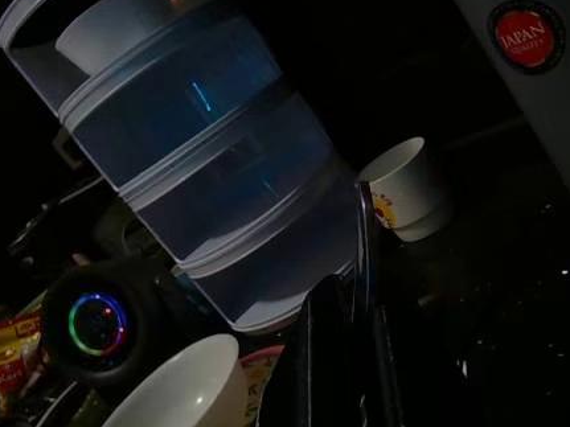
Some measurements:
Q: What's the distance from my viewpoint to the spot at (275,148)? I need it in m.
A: 0.549
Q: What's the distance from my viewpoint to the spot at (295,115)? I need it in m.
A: 0.560
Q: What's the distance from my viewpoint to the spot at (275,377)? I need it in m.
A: 0.078
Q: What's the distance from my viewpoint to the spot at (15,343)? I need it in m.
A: 0.973
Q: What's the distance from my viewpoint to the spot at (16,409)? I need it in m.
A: 0.930
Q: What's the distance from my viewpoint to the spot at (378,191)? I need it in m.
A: 0.525
